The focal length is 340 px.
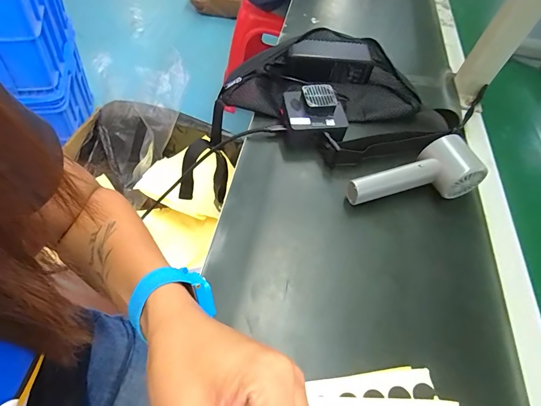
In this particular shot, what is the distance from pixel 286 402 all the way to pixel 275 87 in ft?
1.514

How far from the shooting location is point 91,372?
0.363 metres

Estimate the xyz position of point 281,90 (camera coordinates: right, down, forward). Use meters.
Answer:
(0.016, -0.172, 0.526)

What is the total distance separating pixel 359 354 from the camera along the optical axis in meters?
0.311

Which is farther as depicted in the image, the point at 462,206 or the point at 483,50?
the point at 483,50

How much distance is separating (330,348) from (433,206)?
0.222m

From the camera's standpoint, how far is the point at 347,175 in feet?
1.476

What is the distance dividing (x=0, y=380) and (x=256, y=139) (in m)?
0.368

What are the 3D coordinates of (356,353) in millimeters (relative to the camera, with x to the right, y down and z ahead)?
(76, 135, 312)

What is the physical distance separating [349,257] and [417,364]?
0.375 ft

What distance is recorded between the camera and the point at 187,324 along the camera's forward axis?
181 mm

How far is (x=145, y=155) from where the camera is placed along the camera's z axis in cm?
80.0

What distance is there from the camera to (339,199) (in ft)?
1.384

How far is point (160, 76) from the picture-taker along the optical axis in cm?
77.5

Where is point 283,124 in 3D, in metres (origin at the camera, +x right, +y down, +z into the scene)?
(0.017, -0.108, 0.472)

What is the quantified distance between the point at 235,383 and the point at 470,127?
1.789 feet

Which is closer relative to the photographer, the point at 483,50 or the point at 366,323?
the point at 366,323

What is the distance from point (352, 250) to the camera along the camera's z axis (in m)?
0.377

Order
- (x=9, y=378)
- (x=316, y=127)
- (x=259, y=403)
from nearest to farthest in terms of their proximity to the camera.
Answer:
1. (x=259, y=403)
2. (x=9, y=378)
3. (x=316, y=127)

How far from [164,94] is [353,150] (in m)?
0.520

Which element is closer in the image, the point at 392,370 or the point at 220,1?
the point at 392,370

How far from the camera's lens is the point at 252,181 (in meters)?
0.427

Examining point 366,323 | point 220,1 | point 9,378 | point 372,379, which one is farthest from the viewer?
point 220,1
